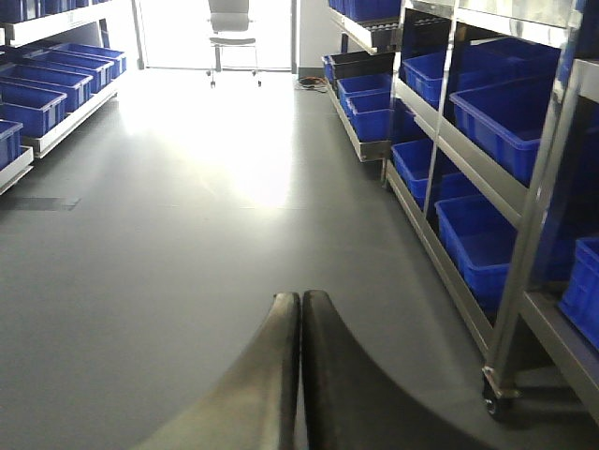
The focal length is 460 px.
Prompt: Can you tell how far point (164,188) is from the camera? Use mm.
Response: 2471 mm

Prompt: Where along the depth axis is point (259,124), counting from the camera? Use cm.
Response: 355.1 cm

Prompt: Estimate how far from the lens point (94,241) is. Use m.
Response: 1.967 m

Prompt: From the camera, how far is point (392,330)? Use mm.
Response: 1484 mm

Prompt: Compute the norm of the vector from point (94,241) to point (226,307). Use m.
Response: 0.750 m

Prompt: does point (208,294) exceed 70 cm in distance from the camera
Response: Yes

